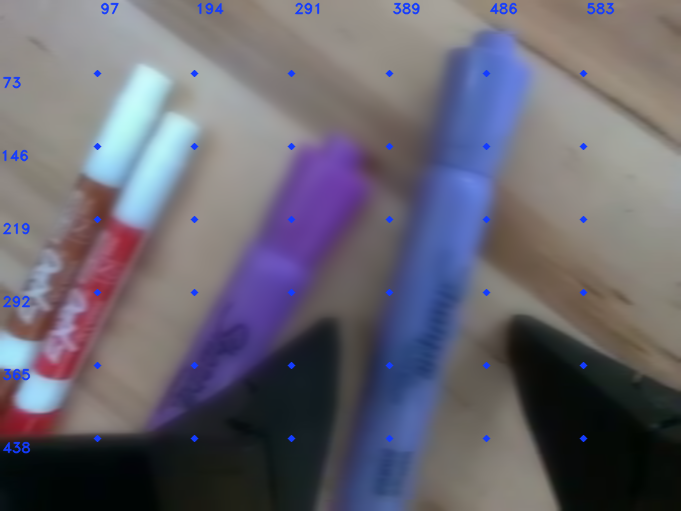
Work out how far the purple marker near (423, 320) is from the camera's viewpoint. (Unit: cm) 9.5 cm
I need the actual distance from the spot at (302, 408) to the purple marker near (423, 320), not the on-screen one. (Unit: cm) 3.3 cm
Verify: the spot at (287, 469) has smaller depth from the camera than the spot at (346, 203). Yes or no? Yes
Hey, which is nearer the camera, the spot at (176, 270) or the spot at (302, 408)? The spot at (302, 408)
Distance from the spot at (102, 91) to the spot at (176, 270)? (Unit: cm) 5.1 cm
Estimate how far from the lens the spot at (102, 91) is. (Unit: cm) 12.7 cm
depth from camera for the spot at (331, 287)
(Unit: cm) 11.6 cm
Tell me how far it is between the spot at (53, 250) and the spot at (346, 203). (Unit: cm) 8.1 cm
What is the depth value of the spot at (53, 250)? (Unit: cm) 12.8 cm
